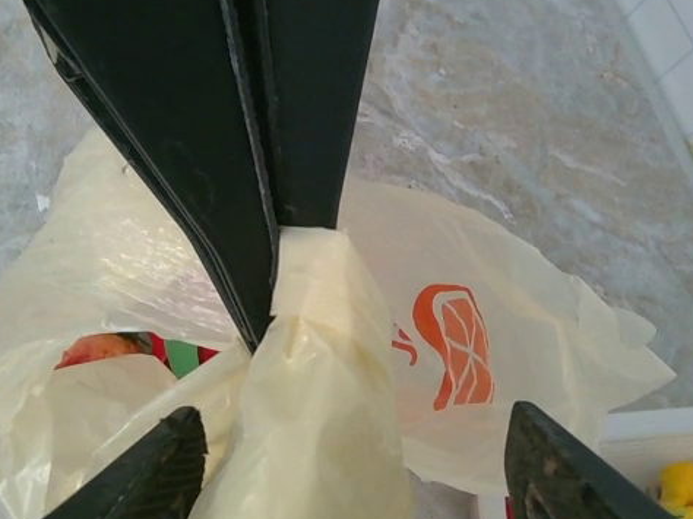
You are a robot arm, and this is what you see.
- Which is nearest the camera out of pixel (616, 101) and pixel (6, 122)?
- Pixel (6, 122)
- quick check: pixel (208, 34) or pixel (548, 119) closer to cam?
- Pixel (208, 34)
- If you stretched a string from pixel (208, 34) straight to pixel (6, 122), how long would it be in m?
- 0.402 metres
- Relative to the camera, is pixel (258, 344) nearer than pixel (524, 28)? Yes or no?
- Yes
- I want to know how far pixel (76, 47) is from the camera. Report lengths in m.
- 0.060 metres
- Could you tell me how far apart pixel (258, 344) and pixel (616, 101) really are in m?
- 0.540 metres
